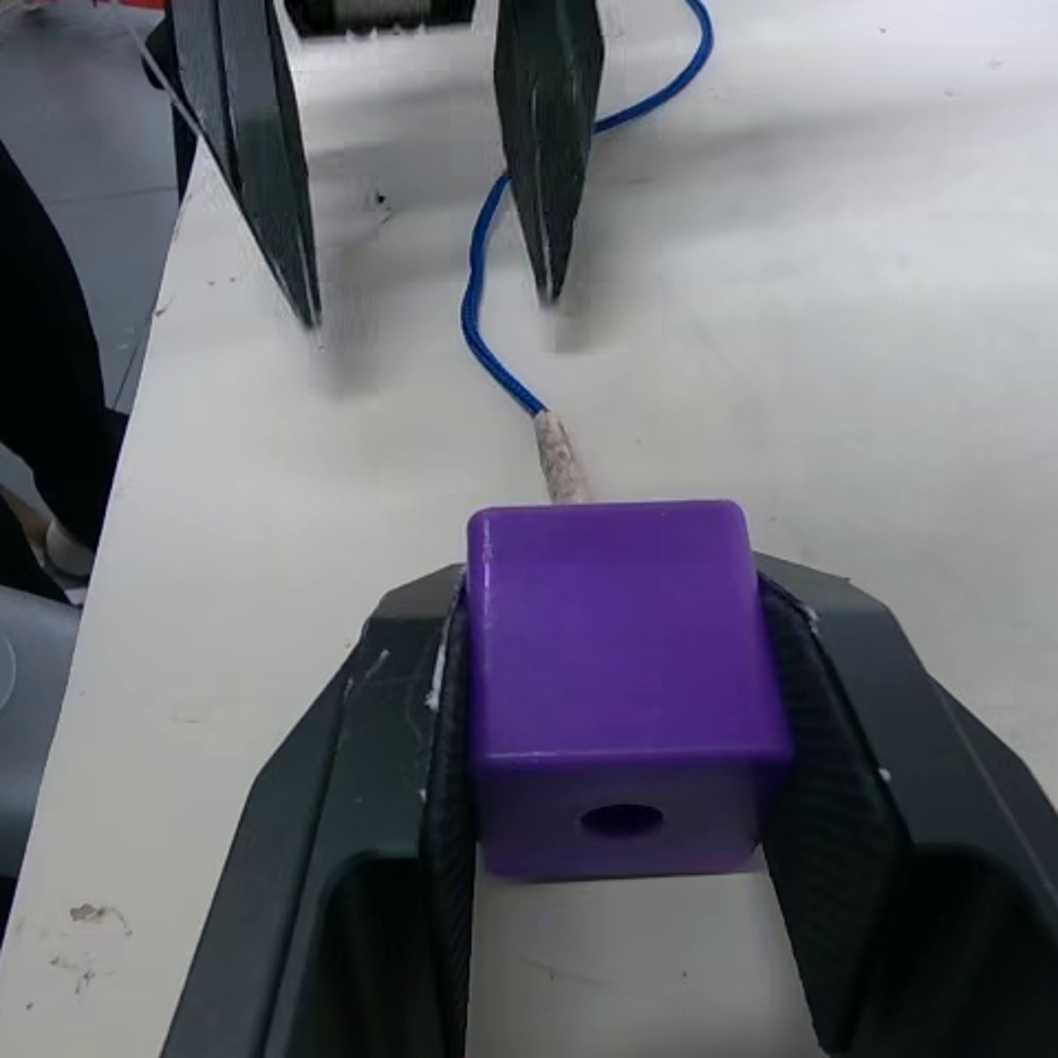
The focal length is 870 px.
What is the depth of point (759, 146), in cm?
17.9
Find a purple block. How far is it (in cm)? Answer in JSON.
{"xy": [622, 675], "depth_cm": 7.6}
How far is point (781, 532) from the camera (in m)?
0.118
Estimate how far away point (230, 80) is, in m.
0.134
